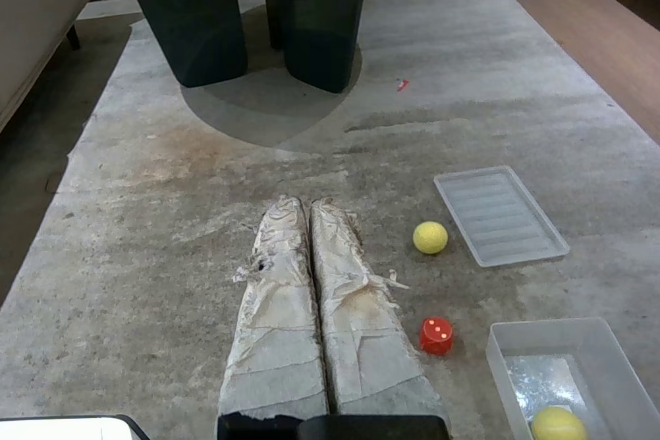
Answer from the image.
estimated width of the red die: 2 inches.
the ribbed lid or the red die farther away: The ribbed lid.
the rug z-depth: 40 inches.
